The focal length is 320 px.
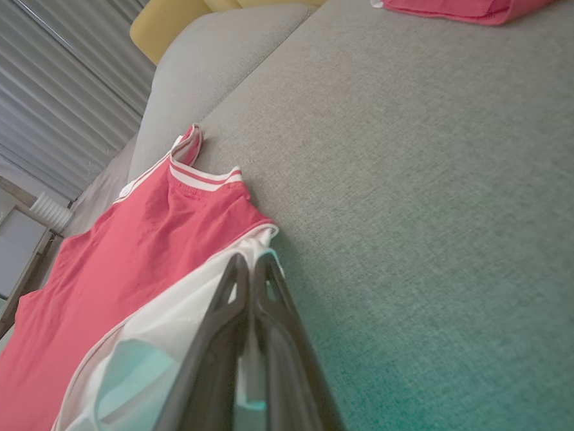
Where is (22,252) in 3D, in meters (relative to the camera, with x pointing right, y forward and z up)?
(-2.095, 2.258, -0.284)

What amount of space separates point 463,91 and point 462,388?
134mm

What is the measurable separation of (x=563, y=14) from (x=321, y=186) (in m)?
0.134

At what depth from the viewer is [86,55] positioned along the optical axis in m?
3.024

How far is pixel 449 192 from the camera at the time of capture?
14.3cm

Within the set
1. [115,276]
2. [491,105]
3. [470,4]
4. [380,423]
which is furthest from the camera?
[115,276]

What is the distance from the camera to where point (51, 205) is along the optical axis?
9.541 ft

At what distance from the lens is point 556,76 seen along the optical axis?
14.4cm

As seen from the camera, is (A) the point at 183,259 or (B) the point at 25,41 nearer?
(A) the point at 183,259

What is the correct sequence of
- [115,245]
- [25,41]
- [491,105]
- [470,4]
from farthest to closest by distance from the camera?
[25,41], [115,245], [470,4], [491,105]

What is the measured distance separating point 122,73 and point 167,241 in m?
3.687

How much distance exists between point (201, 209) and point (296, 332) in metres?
0.170

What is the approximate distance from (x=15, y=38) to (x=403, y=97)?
4017 millimetres

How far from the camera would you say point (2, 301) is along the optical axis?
188.4cm

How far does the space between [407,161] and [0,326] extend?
269.5 centimetres

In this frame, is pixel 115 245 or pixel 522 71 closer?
pixel 522 71

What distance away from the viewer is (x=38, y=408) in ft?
0.689

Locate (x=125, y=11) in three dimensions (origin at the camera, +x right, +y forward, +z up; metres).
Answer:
(-1.541, 2.963, 1.955)

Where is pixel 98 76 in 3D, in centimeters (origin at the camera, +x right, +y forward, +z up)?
(-193.7, 314.8, 143.5)

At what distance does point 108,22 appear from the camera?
2.959m

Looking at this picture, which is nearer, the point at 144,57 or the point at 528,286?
the point at 528,286

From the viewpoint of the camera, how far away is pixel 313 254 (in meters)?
0.162

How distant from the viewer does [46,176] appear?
342.4 centimetres
